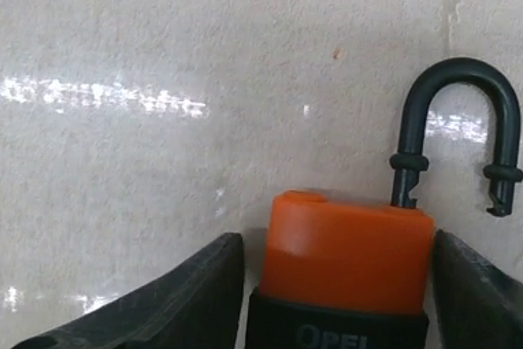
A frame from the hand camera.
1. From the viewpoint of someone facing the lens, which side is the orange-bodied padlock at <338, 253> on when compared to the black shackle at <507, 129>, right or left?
right
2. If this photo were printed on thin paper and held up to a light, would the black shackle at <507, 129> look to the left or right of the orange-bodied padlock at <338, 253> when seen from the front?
right
